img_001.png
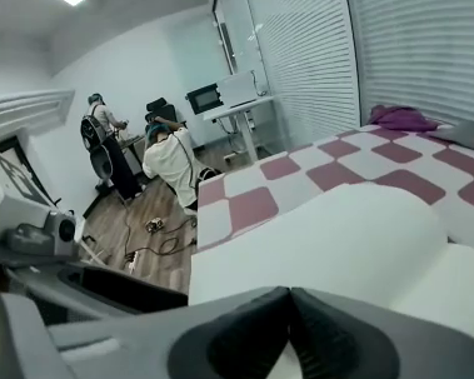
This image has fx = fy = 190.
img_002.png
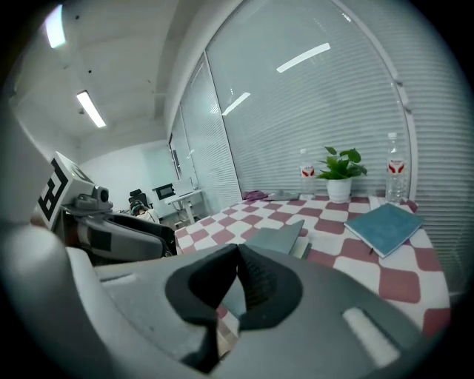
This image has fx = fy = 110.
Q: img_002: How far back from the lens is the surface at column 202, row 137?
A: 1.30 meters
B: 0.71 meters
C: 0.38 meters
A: A
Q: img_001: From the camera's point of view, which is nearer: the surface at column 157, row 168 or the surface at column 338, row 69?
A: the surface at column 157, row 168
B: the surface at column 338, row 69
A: B
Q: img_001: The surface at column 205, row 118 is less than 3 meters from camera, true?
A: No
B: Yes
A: B
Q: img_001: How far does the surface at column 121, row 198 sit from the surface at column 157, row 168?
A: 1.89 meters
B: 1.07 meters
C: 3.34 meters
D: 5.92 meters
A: A
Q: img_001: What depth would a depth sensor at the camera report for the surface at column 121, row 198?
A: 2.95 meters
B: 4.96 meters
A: A
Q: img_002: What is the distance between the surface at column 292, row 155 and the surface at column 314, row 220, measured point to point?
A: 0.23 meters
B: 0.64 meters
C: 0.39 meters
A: C
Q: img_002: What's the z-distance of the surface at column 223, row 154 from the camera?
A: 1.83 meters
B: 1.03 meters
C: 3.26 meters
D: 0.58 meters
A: B
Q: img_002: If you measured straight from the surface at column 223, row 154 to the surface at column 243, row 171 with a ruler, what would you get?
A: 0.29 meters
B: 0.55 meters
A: A
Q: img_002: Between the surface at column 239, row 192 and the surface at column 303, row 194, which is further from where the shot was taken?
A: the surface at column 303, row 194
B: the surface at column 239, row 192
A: B
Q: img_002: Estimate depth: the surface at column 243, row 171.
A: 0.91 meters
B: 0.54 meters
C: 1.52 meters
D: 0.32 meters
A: A
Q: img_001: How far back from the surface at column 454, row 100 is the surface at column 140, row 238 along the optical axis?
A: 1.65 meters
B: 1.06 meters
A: A
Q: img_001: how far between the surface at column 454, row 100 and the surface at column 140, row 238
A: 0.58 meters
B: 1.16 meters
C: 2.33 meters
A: C
